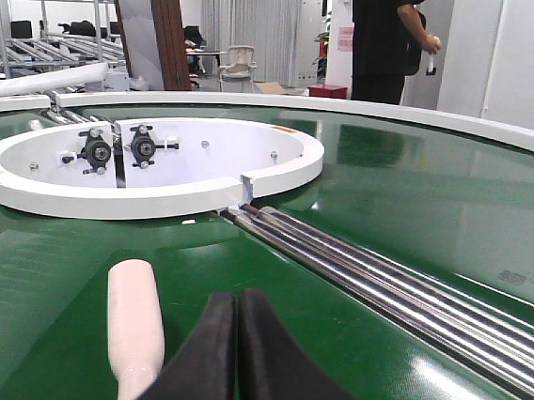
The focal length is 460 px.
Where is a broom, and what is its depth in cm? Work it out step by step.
Pixel: (136, 324)
Edge pixels: (107, 337), (163, 334)
Size in the image = √((163 - 107)² + (337 - 334)²) = 56 px
Physical size ≈ 4.0 cm
Depth = focal length × physical size / size in the image = 460 × 4.0 / 56 = 32.9 cm
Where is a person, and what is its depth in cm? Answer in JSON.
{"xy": [389, 46], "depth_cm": 287.9}
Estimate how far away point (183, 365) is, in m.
0.082
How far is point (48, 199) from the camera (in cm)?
63.8
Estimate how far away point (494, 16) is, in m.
3.288
